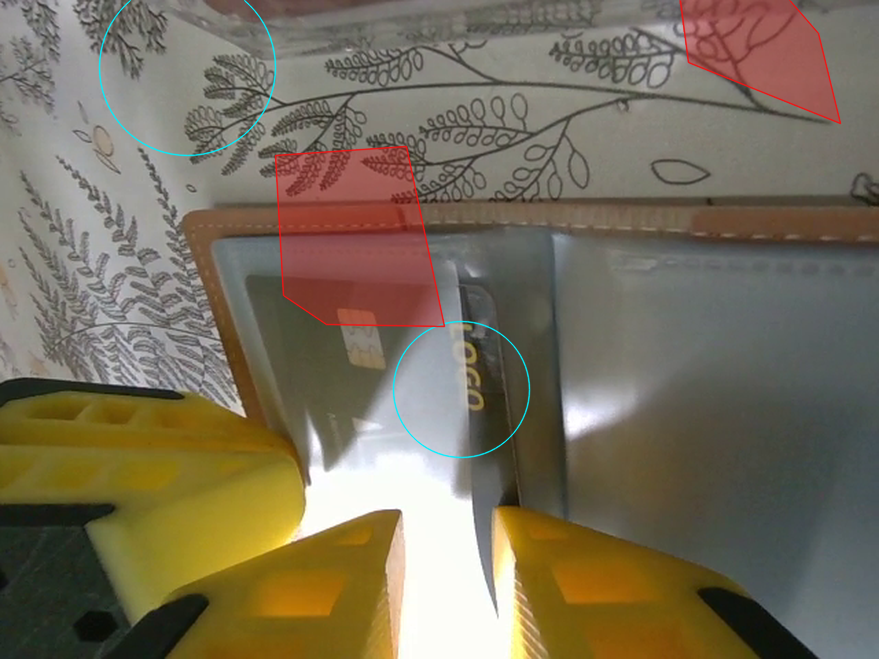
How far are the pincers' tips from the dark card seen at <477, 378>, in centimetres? 2.8 cm
